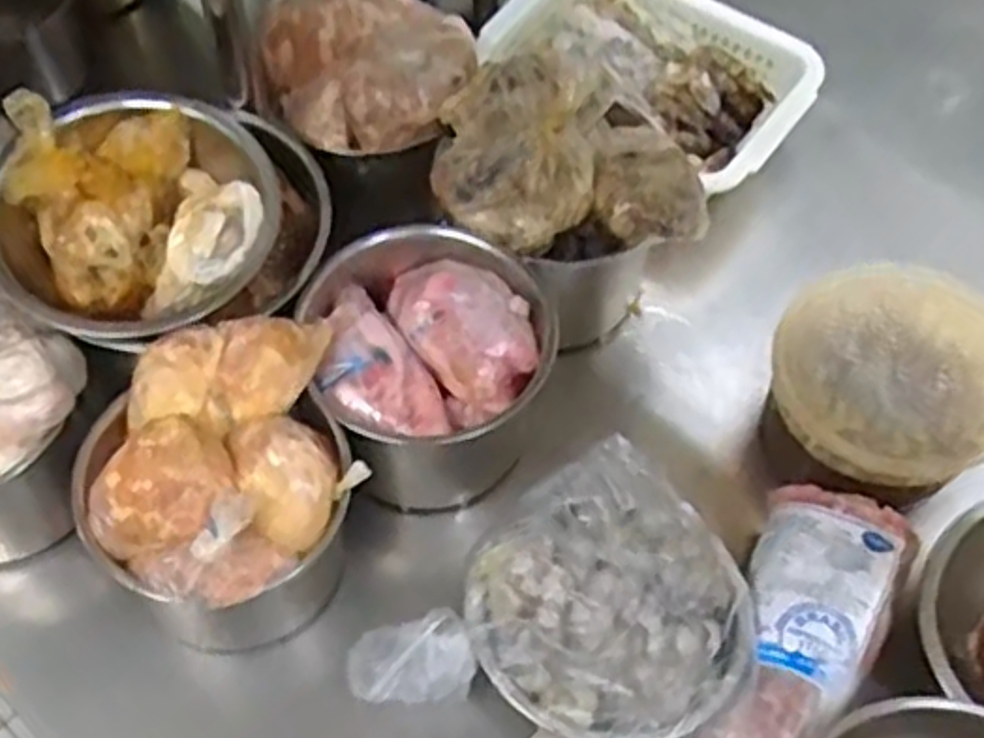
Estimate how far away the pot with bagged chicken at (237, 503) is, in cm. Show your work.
Edges: (232, 319), (230, 652)
Physical span ≈ 19.5 cm
Apparent span = √((232 - 230)² + (652 - 319)²) = 333 px
Focal length ≈ 1060 px
Distance from the camera = focal length · physical span / apparent span = 1060 · 19.5 / 333 = 62.1 cm
